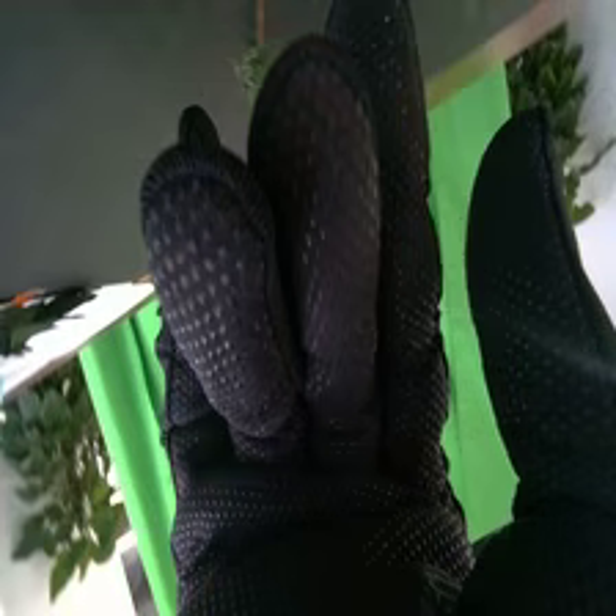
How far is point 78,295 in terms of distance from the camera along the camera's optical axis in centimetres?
21.7

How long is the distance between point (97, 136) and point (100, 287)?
0.443ft

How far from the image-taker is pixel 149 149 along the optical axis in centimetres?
14.5

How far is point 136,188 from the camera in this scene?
16.3cm

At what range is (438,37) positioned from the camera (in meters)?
0.232

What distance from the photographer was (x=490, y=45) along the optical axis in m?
0.307

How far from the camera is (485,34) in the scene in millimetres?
279

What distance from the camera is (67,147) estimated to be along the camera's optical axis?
0.116 m

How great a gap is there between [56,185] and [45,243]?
0.043 meters

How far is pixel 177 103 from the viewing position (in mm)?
130

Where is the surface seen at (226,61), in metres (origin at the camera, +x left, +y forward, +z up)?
(0.035, 0.129, 0.057)

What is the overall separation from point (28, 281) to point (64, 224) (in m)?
0.044

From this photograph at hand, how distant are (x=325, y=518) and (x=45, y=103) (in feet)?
0.368

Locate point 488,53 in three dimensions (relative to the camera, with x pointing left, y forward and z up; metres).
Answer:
(-0.183, 0.319, 0.147)

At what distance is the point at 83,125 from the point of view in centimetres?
11.2

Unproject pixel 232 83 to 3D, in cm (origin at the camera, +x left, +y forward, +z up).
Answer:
(3.6, 14.1, 5.7)

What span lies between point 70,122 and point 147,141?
3.4 centimetres

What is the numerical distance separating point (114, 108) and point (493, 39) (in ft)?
1.082
